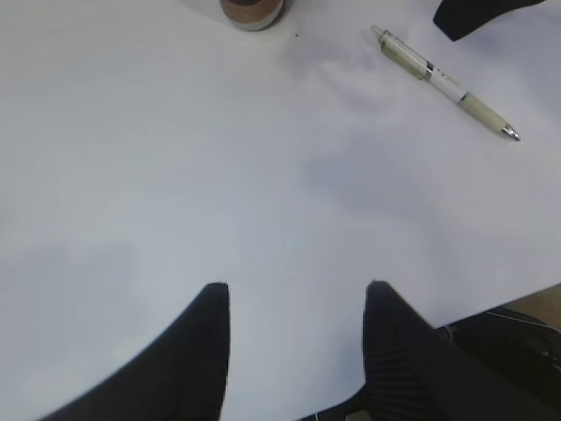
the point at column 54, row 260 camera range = 13.6 inches
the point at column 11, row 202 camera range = 13.9 inches
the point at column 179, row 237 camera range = 13.7 inches
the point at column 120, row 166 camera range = 14.1 inches
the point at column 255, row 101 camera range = 14.4 inches
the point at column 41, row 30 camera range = 14.9 inches
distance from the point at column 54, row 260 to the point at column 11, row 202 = 2.2 inches
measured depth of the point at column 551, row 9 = 15.0 inches
